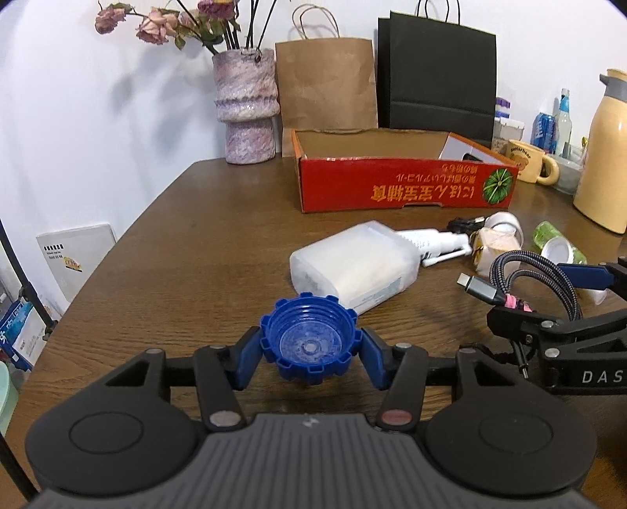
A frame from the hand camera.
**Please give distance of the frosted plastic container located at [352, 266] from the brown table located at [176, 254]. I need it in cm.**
About 19.8 cm apart.

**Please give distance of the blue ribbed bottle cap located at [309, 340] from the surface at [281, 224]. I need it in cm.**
About 21.1 cm apart.

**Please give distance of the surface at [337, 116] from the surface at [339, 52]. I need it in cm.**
About 14.5 cm apart.

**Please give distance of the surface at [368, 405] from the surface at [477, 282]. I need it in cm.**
About 9.9 cm apart.

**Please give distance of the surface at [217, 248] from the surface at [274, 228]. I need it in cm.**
About 7.1 cm apart.

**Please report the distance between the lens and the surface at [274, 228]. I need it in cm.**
I'd say 33.6 cm.

